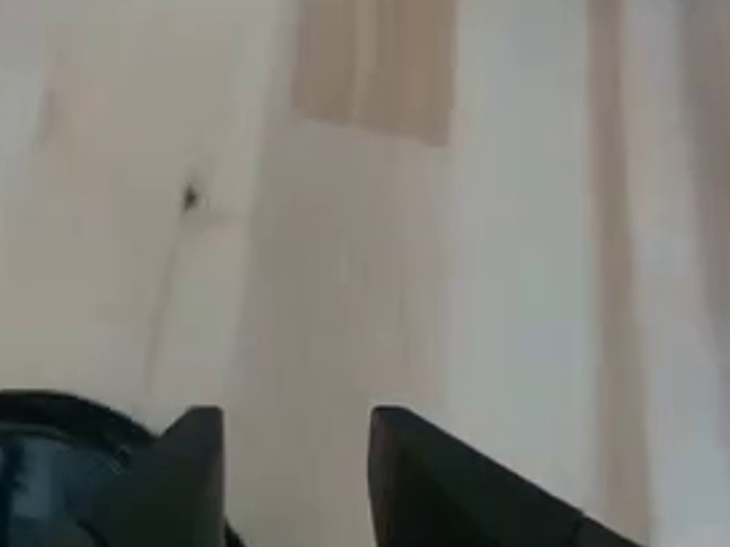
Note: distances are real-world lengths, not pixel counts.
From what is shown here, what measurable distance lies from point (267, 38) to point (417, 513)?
0.138 meters

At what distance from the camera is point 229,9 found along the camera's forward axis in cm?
19.9

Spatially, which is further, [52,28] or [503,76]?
[503,76]

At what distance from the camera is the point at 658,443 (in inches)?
7.46

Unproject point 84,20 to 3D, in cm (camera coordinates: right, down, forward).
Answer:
(-6.2, -5.6, 18.7)

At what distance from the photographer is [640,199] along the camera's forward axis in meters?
0.213

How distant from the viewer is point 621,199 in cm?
21.1

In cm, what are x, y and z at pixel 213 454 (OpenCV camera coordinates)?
(-1.6, 1.9, 8.8)

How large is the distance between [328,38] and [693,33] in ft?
0.321

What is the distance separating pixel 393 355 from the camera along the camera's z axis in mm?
179

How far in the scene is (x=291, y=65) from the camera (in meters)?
0.198

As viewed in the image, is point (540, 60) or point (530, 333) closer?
point (530, 333)

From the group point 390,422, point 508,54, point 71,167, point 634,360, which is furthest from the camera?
point 508,54

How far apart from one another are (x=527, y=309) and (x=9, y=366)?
0.352ft

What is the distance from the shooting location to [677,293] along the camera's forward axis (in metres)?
0.206

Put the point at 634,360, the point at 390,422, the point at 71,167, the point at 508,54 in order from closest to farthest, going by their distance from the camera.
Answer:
the point at 390,422 < the point at 71,167 < the point at 634,360 < the point at 508,54

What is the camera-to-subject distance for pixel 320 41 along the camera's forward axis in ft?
0.668

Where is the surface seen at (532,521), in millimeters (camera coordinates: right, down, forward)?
(14, 21, 77)

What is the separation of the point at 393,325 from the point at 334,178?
0.035 m

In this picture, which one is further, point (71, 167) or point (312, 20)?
point (312, 20)

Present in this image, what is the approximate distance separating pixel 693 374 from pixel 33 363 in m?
0.138

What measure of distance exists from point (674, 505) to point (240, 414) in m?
0.090

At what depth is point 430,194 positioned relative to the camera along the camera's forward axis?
0.644 feet
